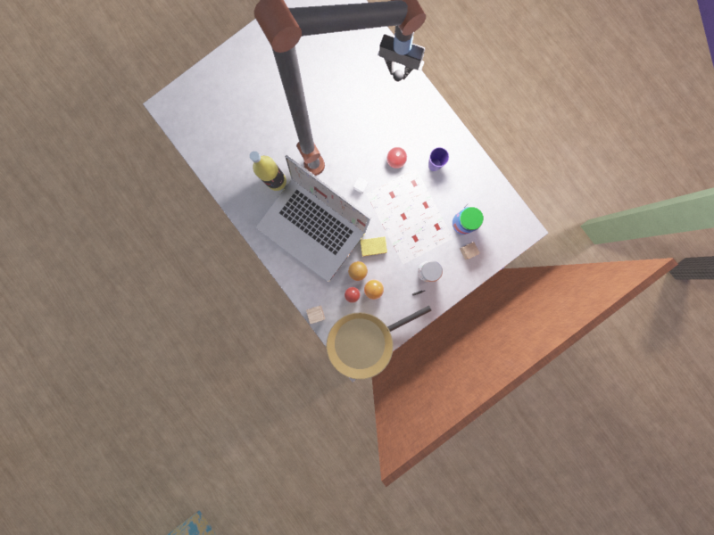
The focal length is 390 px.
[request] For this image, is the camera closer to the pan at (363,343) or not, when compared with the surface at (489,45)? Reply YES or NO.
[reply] YES
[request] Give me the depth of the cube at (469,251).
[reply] 1.40 m.
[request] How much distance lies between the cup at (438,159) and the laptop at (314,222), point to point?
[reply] Approximately 0.52 m.
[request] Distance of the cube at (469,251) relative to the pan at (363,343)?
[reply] Estimated: 0.51 m.
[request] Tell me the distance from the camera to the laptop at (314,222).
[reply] Estimated at 1.45 m.
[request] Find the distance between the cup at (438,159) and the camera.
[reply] Its depth is about 1.45 m.
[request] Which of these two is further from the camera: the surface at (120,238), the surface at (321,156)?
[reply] I think the surface at (120,238).
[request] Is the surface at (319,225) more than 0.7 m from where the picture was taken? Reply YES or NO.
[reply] YES
